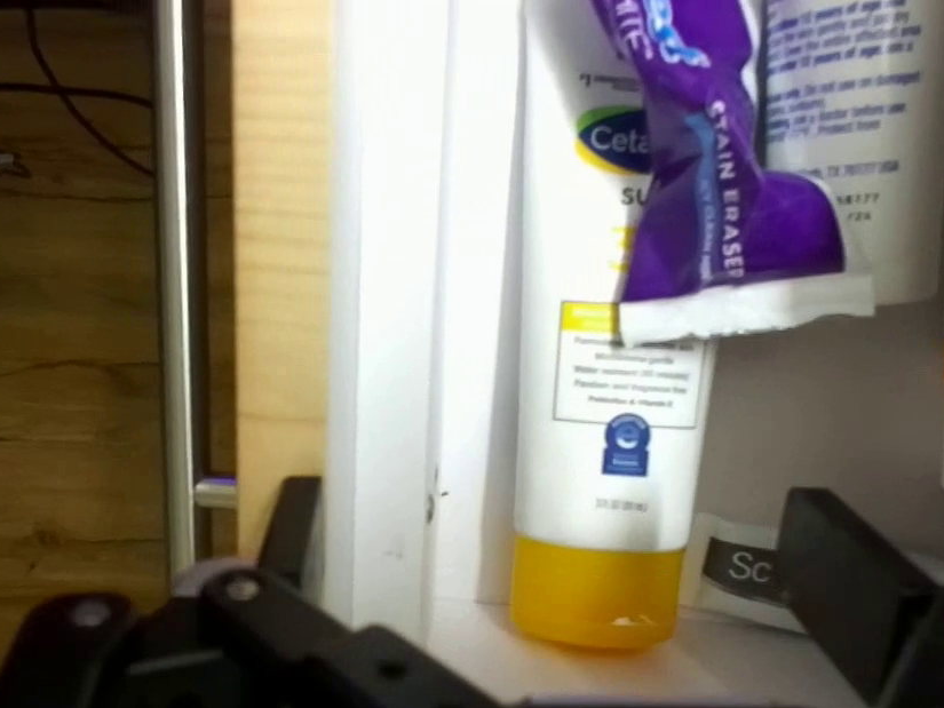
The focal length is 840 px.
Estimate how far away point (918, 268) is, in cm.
17.5
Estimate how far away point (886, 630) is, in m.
0.129
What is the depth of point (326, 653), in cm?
9.3
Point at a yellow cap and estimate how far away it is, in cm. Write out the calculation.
Pixel: (595, 594)
Endpoints: (511, 590), (678, 601)
Size in pixels = √((678 - 511)² + (601 - 590)²) = 167 px
Real size ≈ 4.2 cm
Distance = focal length · real size / size in pixels = 840 · 4.2 / 167 = 21.1 cm
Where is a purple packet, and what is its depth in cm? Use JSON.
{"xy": [710, 219], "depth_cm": 17.3}
